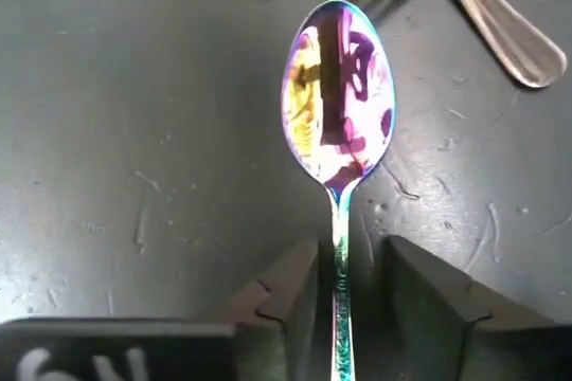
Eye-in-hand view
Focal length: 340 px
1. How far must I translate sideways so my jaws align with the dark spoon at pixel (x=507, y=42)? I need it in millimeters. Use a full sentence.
The lateral offset of the dark spoon at pixel (x=507, y=42) from the gripper fingertips is 39 millimeters to the right.
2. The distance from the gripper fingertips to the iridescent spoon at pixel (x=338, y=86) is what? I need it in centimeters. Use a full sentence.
The iridescent spoon at pixel (x=338, y=86) is located 5.0 centimeters from the end effector's fingertips.
